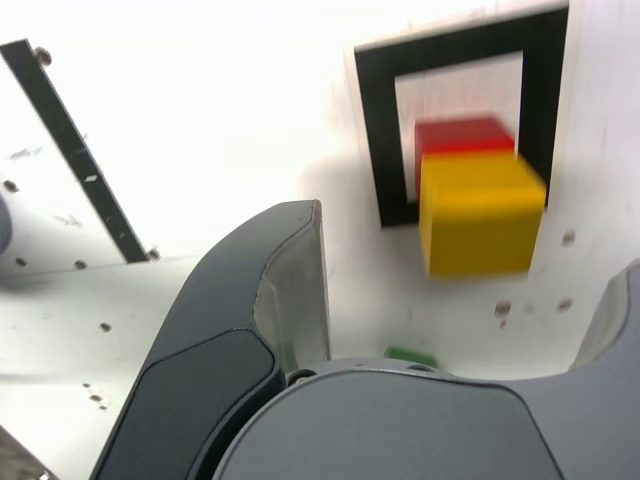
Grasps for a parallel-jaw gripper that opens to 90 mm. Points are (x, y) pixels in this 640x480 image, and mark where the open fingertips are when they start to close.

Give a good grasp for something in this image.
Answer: [[375, 216], [570, 177]]

